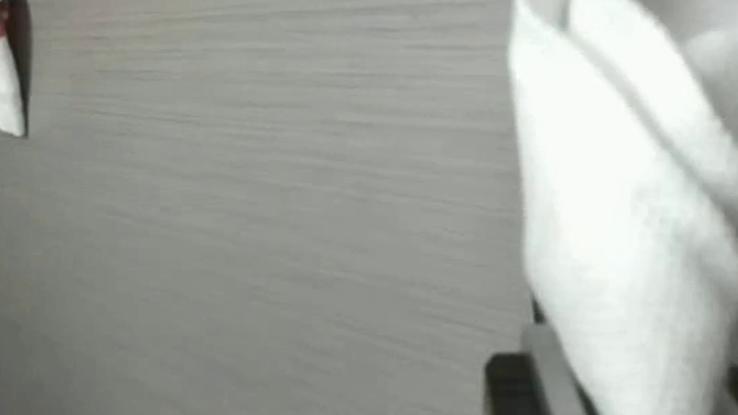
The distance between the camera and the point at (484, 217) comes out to 32.5 centimeters.
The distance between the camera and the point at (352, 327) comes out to 39.9 centimeters.
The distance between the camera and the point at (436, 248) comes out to 34.6 centimeters.
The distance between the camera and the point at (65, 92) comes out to 54.1 centimeters.
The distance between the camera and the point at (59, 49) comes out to 53.1 centimeters.
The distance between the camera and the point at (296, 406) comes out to 45.1 centimeters.
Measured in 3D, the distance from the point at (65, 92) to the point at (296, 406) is 21.6 centimeters.
